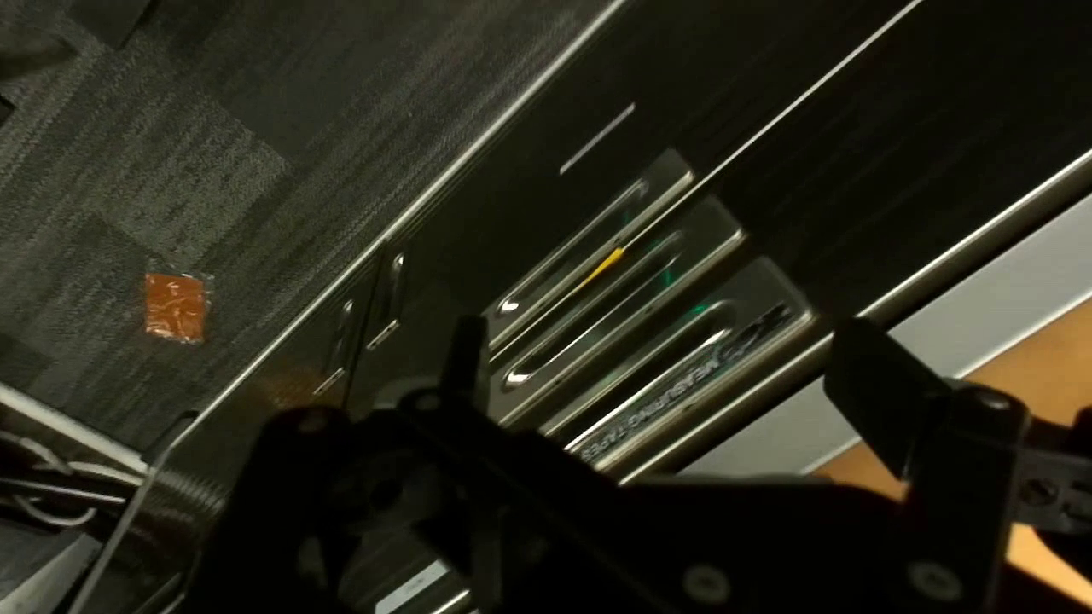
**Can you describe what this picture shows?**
A tilted view past dark gripper parts shows shiny black furniture with clear-fronted containers, one labelled for measuring tapes, next to a grey carpet with a small orange packet on it.

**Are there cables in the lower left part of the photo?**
Yes, there are some cables at the lower left.

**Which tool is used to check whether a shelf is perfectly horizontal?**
A spirit level

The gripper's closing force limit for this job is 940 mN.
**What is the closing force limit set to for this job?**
940 mN

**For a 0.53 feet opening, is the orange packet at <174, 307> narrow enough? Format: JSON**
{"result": true}

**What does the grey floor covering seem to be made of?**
Carpet tiles

